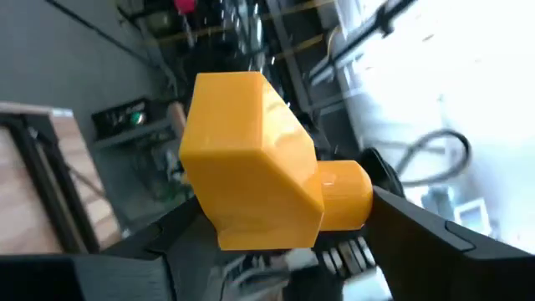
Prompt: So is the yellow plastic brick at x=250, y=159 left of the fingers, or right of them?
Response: left

